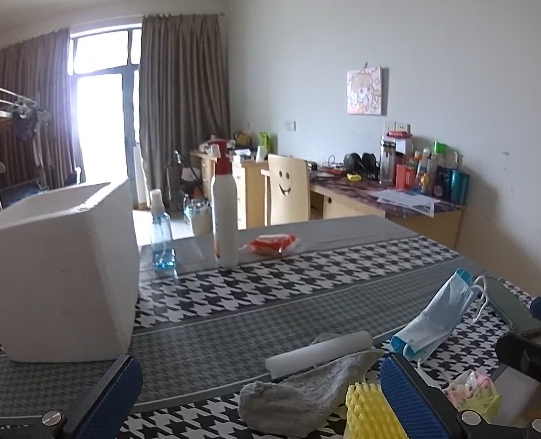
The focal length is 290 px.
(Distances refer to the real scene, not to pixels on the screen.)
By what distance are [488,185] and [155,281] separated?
1.259 meters

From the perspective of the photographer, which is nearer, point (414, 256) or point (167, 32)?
point (414, 256)

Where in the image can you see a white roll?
(318, 354)

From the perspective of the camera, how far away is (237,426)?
0.180 m

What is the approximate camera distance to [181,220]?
121.77 inches

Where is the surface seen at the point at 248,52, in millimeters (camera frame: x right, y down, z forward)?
(-226, -1958, 2924)

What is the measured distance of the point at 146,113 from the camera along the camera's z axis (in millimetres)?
3275

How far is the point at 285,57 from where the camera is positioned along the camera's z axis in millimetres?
2278

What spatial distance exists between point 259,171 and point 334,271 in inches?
62.19

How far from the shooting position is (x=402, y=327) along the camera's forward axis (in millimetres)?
302

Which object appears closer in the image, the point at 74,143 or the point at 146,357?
the point at 146,357

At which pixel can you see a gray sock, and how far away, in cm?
[296, 396], 19.4 cm

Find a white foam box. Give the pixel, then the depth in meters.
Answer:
(56, 274), 0.197 meters

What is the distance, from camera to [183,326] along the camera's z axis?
303mm

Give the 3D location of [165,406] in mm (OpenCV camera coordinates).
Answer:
(-89, 154, 193)

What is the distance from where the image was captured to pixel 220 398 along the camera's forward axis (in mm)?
208

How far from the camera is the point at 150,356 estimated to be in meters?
0.250

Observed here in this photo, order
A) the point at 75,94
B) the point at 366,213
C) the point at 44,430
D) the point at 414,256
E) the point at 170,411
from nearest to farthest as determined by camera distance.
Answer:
the point at 44,430, the point at 170,411, the point at 414,256, the point at 366,213, the point at 75,94

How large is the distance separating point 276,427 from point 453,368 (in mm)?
200

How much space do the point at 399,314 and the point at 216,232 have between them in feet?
0.942

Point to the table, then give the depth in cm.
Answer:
(211,321), 31.4 cm
